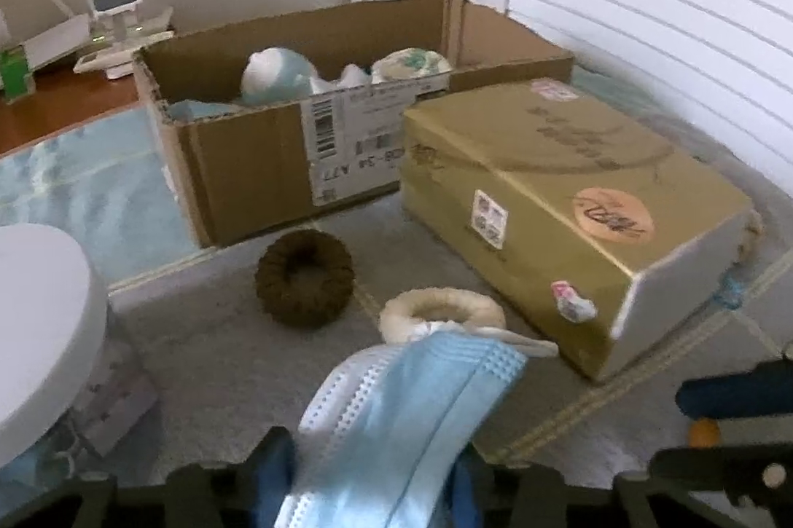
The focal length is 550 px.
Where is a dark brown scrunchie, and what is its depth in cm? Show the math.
Position in the image: (302, 304)
Edges: (255, 278), (353, 278)
Size in pixels = 353 − 255 = 98 px
Real size ≈ 4.1 cm
Distance from the camera = focal length × real size / size in pixels = 550 × 4.1 / 98 = 23.0 cm
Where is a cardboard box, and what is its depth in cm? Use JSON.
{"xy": [606, 234], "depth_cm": 16.5}
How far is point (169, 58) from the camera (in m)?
0.293
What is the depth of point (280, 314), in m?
0.214
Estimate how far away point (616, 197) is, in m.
0.177
